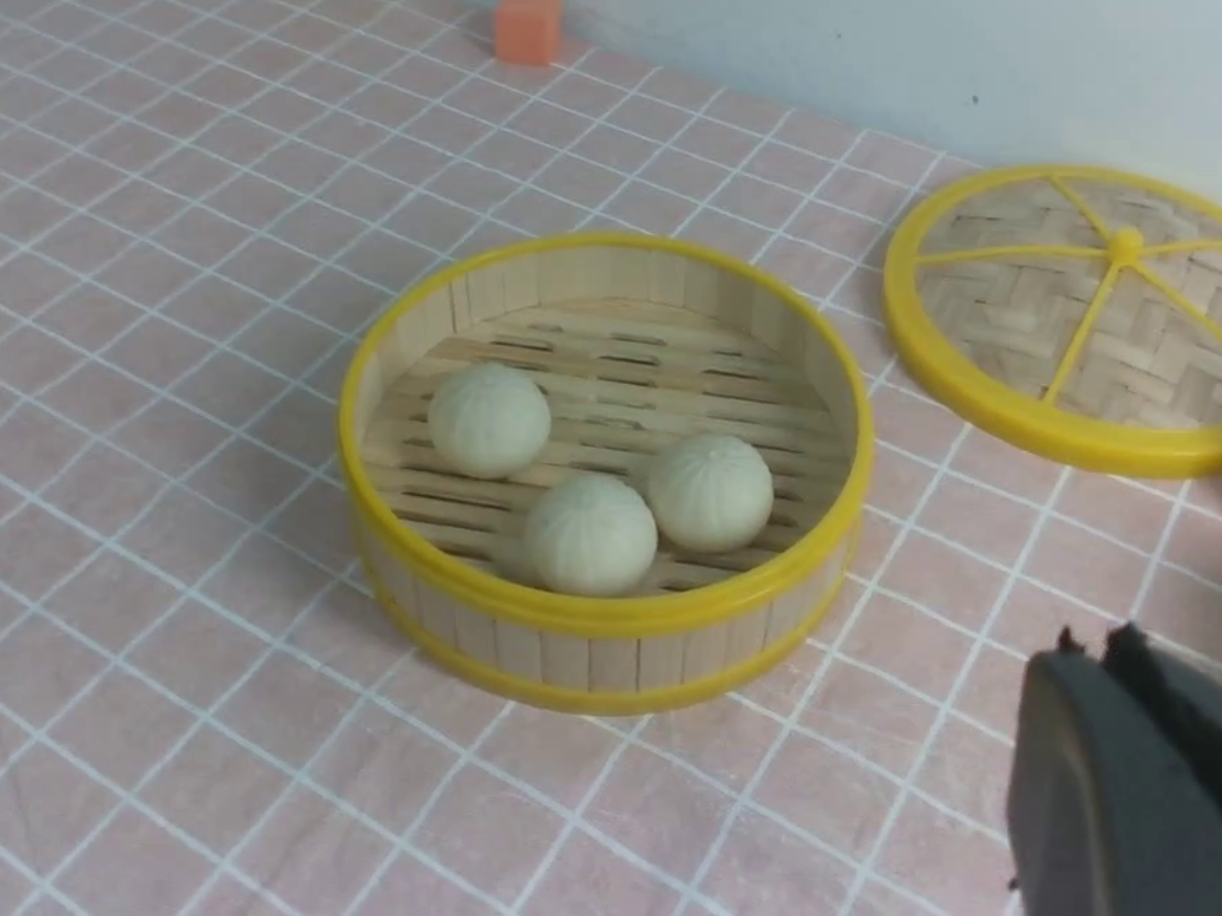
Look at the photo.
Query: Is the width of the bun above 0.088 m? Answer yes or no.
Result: No.
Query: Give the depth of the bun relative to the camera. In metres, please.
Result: It's about 0.461 m away.
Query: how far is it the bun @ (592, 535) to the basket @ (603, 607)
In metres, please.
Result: Roughly 0.029 m.
